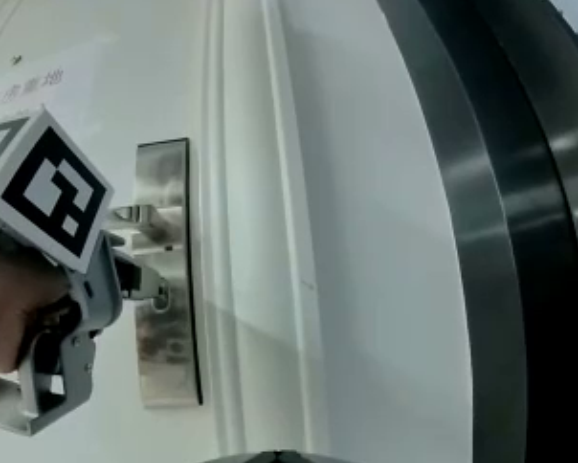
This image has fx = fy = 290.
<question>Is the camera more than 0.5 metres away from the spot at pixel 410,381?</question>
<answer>nope</answer>
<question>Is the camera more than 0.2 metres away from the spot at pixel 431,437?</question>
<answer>yep</answer>
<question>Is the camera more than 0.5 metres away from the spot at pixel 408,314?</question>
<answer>nope</answer>
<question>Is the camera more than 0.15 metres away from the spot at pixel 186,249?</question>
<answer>yep</answer>
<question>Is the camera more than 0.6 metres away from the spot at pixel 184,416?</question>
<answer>nope</answer>
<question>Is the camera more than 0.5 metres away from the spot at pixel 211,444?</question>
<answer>nope</answer>
